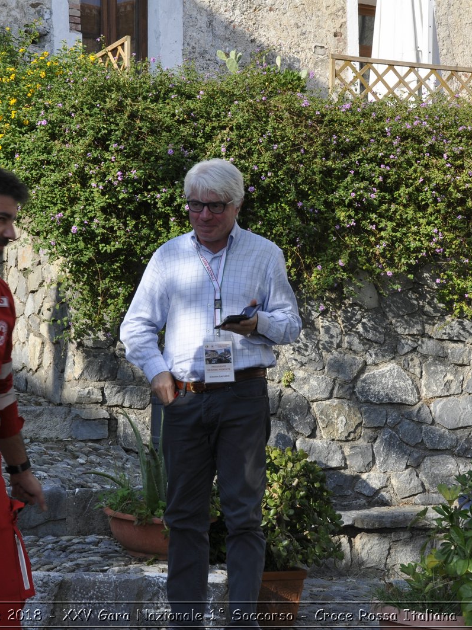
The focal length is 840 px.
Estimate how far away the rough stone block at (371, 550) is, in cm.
519.1
